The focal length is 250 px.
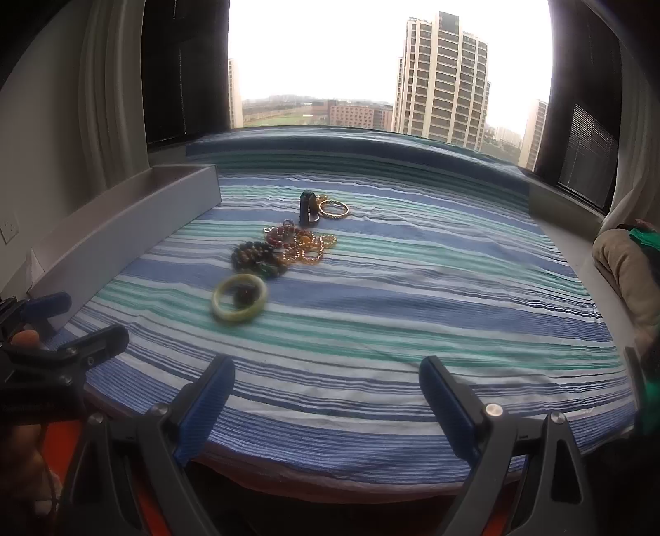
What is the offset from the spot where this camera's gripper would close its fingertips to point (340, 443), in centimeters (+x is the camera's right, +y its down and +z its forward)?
(1.0, 10.5, 6.8)

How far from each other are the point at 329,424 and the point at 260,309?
16.2cm

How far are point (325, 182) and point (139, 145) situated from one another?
28.41 inches

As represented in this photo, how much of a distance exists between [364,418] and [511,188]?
0.840 meters

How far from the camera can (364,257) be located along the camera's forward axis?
40.4cm

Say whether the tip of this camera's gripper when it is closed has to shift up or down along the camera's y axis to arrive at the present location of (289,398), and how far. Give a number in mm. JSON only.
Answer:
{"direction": "down", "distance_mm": 74}

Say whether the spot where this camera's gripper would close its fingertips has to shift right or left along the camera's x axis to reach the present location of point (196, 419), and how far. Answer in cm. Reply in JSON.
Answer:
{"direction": "left", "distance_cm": 4.6}

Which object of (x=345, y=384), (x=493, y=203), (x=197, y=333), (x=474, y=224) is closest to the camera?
(x=345, y=384)

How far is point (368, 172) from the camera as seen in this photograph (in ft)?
2.329

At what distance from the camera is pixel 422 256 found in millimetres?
413

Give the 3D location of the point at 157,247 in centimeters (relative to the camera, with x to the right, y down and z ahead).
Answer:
(-33.4, -7.5, 41.7)

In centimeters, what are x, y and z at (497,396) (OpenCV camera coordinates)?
(19.5, 12.8, 22.4)

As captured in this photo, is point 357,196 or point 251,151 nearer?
point 357,196

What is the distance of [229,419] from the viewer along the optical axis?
206mm

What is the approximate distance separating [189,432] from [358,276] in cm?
32.3

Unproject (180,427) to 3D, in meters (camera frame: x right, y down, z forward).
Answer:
(-0.046, 0.044, 0.060)

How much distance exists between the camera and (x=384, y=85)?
65.9 cm

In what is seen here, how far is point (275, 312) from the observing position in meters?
0.312

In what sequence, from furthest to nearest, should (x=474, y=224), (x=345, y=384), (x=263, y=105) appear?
(x=263, y=105) > (x=474, y=224) > (x=345, y=384)

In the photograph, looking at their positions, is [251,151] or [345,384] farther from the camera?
[251,151]

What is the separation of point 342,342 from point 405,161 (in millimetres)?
620

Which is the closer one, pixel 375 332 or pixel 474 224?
pixel 375 332

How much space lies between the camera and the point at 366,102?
71.0cm

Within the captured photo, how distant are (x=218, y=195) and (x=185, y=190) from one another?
0.101 meters

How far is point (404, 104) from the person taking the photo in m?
0.693

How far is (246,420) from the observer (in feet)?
0.681

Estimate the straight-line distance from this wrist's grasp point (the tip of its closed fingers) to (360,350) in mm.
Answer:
154
